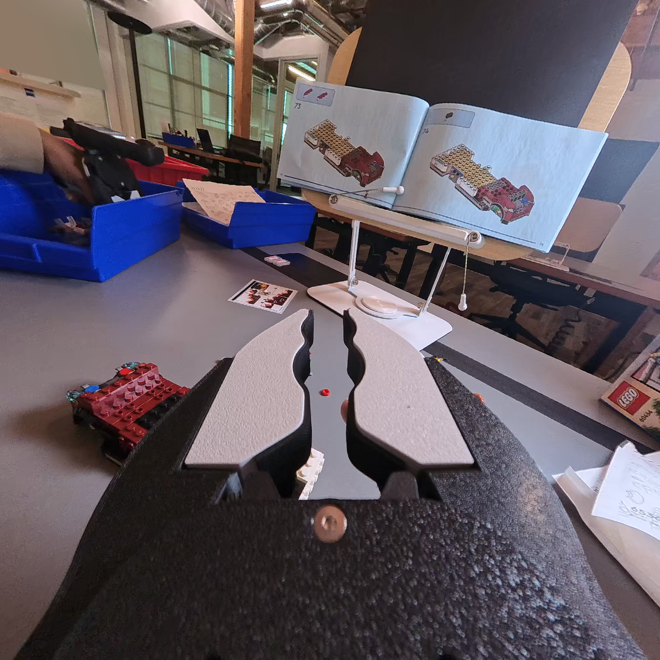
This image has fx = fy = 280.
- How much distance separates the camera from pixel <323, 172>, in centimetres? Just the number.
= 38.8
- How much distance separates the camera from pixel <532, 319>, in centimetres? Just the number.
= 289.8
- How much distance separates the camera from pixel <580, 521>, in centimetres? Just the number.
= 21.3
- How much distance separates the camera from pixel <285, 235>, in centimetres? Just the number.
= 72.6
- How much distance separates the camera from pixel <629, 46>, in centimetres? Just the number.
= 329.3
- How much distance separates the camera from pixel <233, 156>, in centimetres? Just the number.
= 315.8
